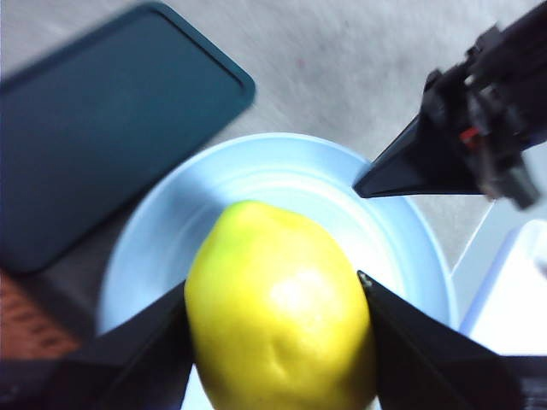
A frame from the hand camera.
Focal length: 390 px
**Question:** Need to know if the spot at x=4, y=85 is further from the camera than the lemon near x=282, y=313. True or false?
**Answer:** true

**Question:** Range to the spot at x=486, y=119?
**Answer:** 183 mm

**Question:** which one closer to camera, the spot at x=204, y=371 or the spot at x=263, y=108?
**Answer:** the spot at x=204, y=371

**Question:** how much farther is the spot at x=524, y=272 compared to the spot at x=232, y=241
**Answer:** 277 mm

